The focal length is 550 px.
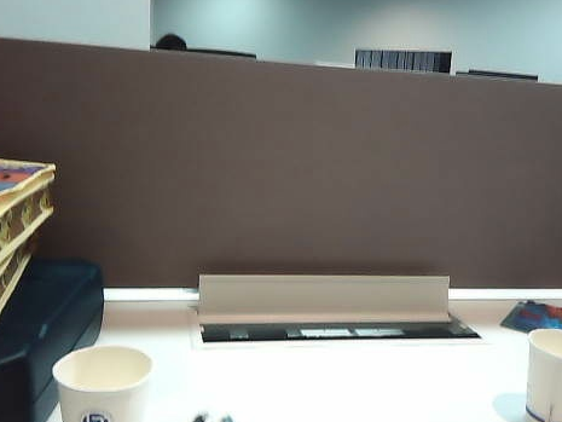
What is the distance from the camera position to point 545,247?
0.877m

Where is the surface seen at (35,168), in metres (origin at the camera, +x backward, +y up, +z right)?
(-0.616, 0.048, -0.278)

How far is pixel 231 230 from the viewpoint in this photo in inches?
29.93

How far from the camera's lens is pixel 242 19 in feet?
18.965

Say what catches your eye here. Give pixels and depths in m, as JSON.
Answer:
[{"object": "like cup", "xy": [100, 412], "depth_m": 0.391}]

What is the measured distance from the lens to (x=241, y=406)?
53.1cm

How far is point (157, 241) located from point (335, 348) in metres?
0.276

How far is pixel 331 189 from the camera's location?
776 mm

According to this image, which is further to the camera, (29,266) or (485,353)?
(485,353)

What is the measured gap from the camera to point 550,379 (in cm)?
51.5

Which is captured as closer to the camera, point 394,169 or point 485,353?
point 485,353

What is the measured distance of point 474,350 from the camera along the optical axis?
27.55 inches

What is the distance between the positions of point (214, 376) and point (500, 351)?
1.209 ft

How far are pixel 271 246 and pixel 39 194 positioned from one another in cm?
31.6

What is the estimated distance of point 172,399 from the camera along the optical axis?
1.749 ft

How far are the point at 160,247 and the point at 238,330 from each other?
159mm

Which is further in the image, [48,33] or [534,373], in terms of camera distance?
[48,33]

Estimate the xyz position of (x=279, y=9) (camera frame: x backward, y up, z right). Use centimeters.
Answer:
(-564.0, 205.8, -1.4)
